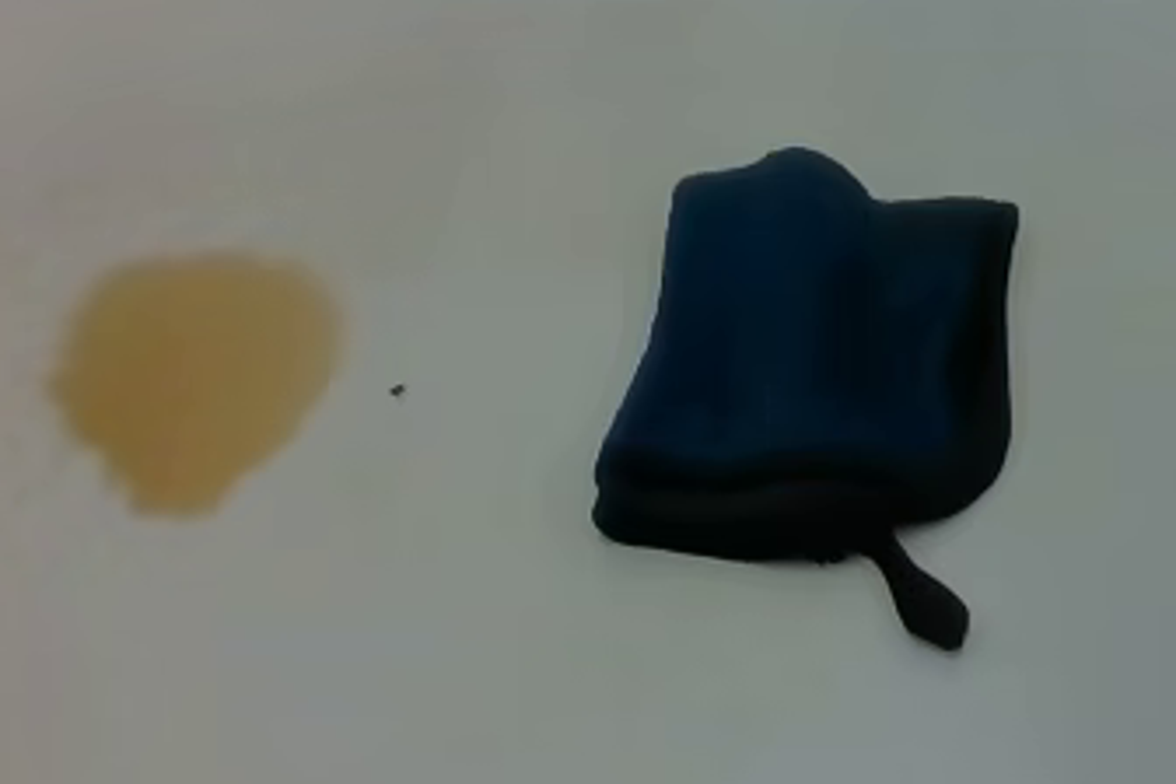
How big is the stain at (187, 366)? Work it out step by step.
Physical span ≈ 7.9 cm
Edge pixels: (98, 450), (298, 263)
Apparent span = √((298 - 98)² + (450 - 263)²) = 274 px
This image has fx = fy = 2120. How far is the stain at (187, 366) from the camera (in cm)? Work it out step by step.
Distance = focal length × physical span / apparent span = 2120 × 7.9 / 274 = 61.1 cm
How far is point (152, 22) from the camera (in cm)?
68.5
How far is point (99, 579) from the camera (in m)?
0.569
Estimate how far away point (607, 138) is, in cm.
64.1
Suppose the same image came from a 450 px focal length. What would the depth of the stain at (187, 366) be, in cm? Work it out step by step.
Distance = focal length × physical span / apparent span = 450 × 7.9 / 274 = 13.0 cm
